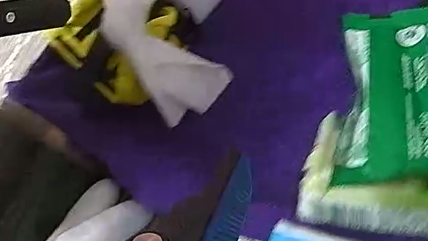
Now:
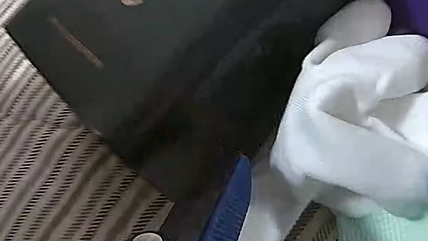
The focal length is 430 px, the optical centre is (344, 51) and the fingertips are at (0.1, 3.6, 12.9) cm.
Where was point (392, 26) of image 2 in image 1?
[119, 196]
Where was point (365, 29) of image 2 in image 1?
[89, 210]
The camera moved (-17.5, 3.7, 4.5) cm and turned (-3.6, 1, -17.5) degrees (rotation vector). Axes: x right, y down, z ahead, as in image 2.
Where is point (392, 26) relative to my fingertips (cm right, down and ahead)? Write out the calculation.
In image 1: (119, 196)
Lens distortion: too large to triangulate
Estimated depth ≈ 17.9 cm
Right of the camera = (x − centre x) × depth / focal length = (392 − 344) × 17.9 / 430 = 2.0 cm
Down from the camera = (y − centre y) × depth / focal length = (26 − 51) × 17.9 / 430 = -1.0 cm
Offset = (right, down, depth) − fingertips = (2.0, -1.0, 17.9) − (0.1, 3.6, 12.9) = (1.9, -4.6, 5.0) cm
If I closed now, would that point be between the fingertips? no
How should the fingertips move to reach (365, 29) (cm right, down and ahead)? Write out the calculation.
In image 1: (89, 210)
Lens distortion: too large to triangulate
Estimated depth ≈ 15.8 cm
Right of the camera = (x − centre x) × depth / focal length = (365 − 344) × 15.8 / 430 = 0.8 cm
Down from the camera = (y − centre y) × depth / focal length = (29 − 51) × 15.8 / 430 = -0.8 cm
Offset = (right, down, depth) − fingertips = (0.8, -0.8, 15.8) − (0.1, 3.6, 12.9) = (0.7, -4.4, 2.9) cm
If I closed now, would that point be between the fingertips? no
